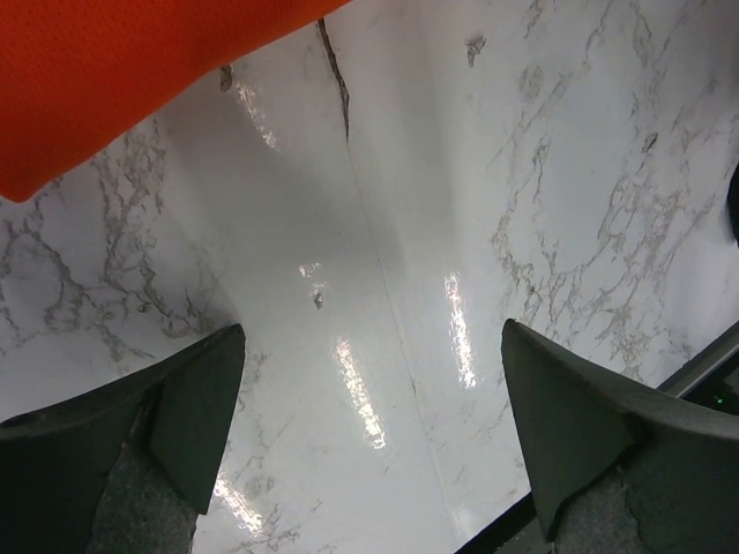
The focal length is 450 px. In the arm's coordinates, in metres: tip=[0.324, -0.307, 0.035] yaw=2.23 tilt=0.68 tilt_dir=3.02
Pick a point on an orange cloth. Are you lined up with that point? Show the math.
Orange cloth: pixel (88, 66)
Spot straight below the gripper: (338, 305)
Offset right in the picture ≈ -0.063 m
Offset up in the picture ≈ 0.080 m
Picture right, in the arm's axes = (cos(yaw), sin(yaw)) = (cos(2.23), sin(2.23)) = (-0.612, 0.790)
Picture up, in the arm's axes = (-sin(yaw), cos(yaw)) = (-0.790, -0.612)
Move = offset right * picture right + offset up * picture up = -0.063 * (-0.612, 0.790) + 0.080 * (-0.790, -0.612) = (-0.025, -0.099) m
New position = tip + move = (0.324, -0.307) + (-0.025, -0.099) = (0.299, -0.406) m
Distance to move = sqrt((-0.025)^2 + (-0.099)^2) = 0.102 m
Lined up (within 0.02 m)? 0.102 >= 0.02, so no
